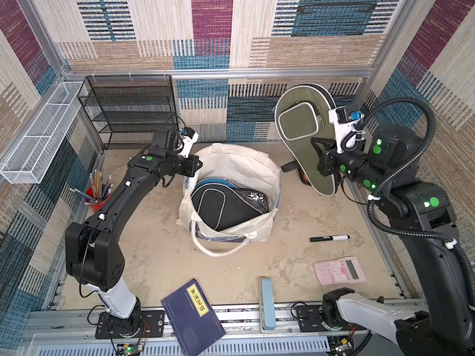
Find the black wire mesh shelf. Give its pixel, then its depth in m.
(139, 108), 1.117 m
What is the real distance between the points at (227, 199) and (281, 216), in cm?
25.8
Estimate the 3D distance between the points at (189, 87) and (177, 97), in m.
0.074
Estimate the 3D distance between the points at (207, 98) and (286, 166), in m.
0.526
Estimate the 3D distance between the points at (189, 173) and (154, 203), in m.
0.351
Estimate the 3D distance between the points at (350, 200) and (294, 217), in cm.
47.9
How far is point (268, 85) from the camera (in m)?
1.035
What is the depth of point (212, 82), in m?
1.015
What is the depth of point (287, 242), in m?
0.917
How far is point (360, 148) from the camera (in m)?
0.524
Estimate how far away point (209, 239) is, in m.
0.807
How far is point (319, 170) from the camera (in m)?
0.549
